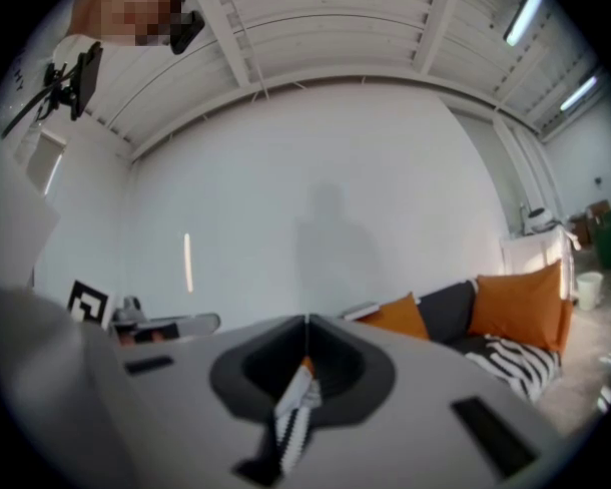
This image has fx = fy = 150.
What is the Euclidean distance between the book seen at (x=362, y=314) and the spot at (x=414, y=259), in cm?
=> 53.8 cm
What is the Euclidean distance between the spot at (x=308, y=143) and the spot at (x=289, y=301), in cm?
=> 111.8 cm
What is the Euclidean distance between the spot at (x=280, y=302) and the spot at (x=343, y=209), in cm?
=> 68.6 cm
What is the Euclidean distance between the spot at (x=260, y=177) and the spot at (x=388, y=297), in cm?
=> 116.0 cm
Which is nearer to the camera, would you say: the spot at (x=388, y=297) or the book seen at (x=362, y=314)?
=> the book seen at (x=362, y=314)
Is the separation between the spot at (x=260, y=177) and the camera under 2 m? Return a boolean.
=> true
